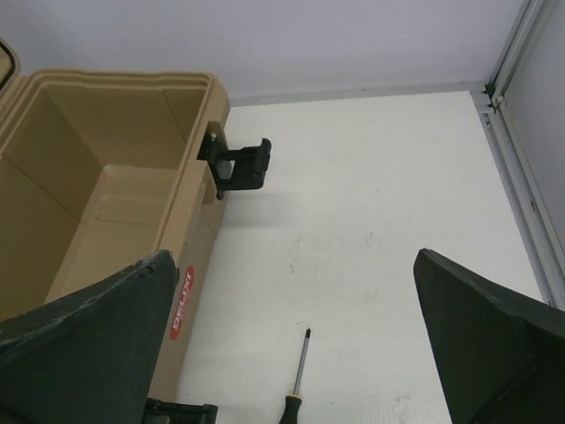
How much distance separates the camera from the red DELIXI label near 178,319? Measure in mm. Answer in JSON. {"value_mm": 424}
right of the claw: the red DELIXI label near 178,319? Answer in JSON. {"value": false}
